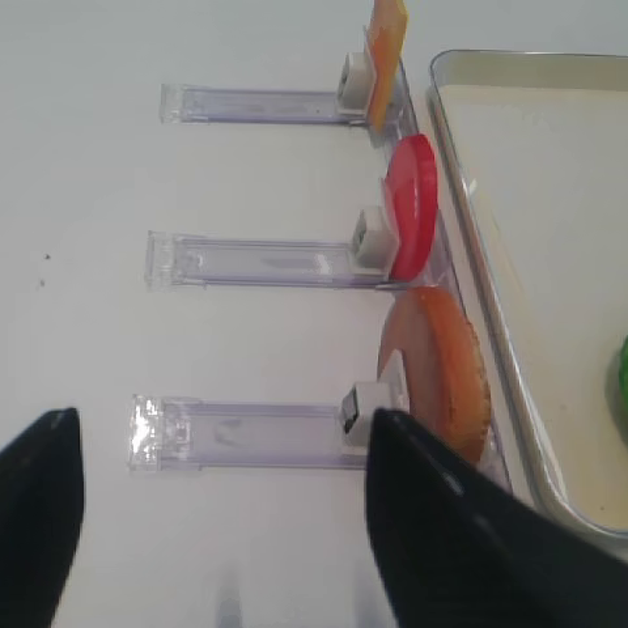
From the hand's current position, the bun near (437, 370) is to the right.
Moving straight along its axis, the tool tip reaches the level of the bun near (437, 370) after 12.2 cm.
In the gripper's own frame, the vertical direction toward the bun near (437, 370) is down.
